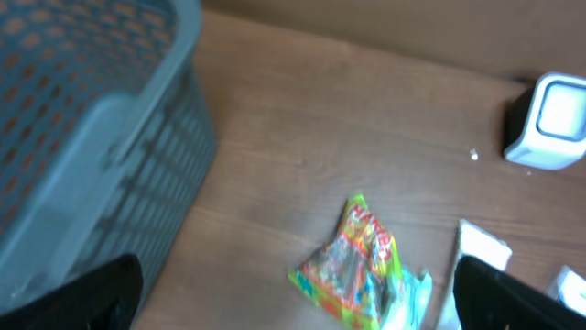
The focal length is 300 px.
left-right and up-down from the gripper's centerline to the candy bag seen at [351, 278]: 7.8 centimetres right, then 24.6 centimetres down.
measured depth of the candy bag seen at [351, 278]: 40.8 centimetres.
